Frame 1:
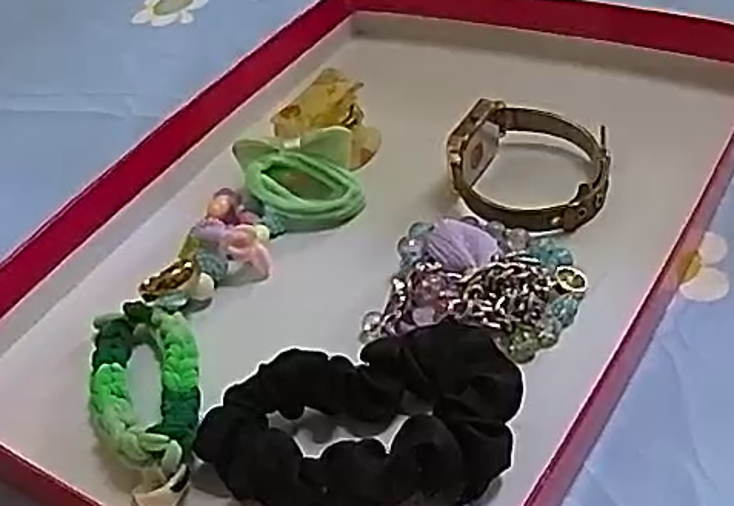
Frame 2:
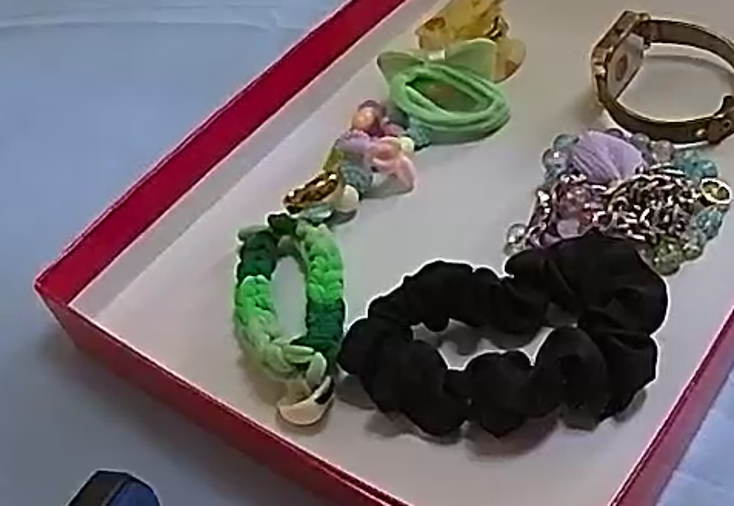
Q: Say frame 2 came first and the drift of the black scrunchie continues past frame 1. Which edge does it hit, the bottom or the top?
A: the bottom
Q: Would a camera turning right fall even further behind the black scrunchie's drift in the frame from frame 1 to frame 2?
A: no
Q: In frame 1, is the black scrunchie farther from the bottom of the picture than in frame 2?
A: no
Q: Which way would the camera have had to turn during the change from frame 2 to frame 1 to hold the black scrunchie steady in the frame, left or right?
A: left
